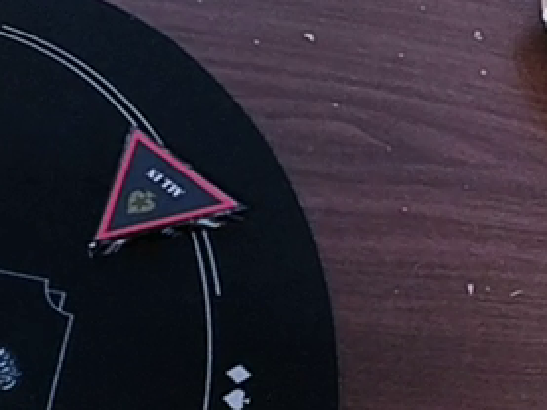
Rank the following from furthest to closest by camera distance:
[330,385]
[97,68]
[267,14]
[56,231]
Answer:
1. [267,14]
2. [97,68]
3. [56,231]
4. [330,385]

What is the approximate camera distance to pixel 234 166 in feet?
1.024

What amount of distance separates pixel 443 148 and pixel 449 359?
0.389 ft

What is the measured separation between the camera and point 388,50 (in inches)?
15.04

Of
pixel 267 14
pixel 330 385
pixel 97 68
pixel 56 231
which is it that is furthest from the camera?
pixel 267 14

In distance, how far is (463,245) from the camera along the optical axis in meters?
0.307

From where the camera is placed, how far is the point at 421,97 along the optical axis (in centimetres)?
36.1

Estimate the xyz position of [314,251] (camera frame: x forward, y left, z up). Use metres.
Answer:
(0.291, -0.018, -0.020)

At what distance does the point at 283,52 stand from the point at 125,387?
206 millimetres

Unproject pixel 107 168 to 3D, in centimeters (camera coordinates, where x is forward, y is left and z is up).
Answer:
(30.0, 7.6, 1.7)

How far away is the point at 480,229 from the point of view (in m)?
0.314

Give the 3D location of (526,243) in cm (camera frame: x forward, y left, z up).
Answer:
(31.4, -12.4, -1.9)

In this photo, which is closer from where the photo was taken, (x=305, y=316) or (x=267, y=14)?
(x=305, y=316)

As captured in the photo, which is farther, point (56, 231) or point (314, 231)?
point (314, 231)

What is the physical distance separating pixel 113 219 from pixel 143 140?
4.4 centimetres

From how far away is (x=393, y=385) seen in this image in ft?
0.860

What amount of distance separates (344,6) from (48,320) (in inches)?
10.20

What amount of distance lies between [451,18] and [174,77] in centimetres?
18.8

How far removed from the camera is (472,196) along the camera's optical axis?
0.326 m

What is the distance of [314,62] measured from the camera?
366 mm

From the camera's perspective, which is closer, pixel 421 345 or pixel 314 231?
pixel 421 345

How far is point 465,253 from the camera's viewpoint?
305 millimetres

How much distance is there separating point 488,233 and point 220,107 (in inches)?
5.76
